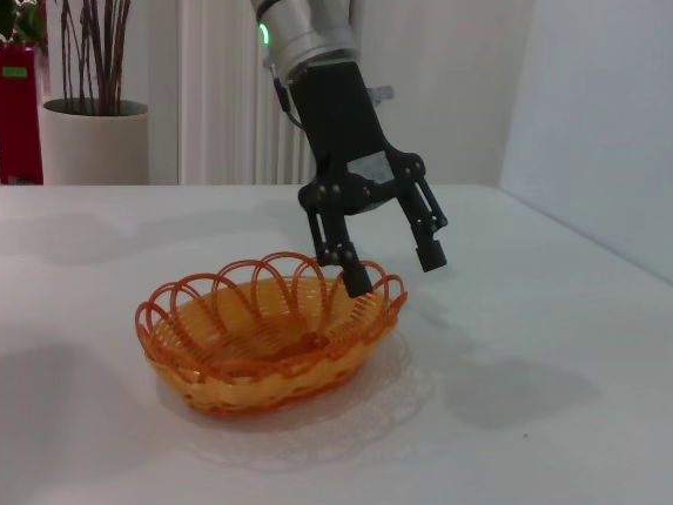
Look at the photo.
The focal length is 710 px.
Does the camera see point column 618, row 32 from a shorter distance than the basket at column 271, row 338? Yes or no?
No
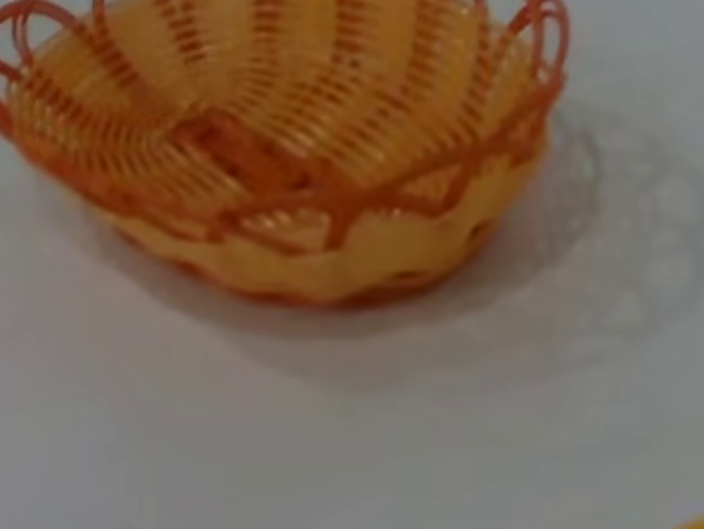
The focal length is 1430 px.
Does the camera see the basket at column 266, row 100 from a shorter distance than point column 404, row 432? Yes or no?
No
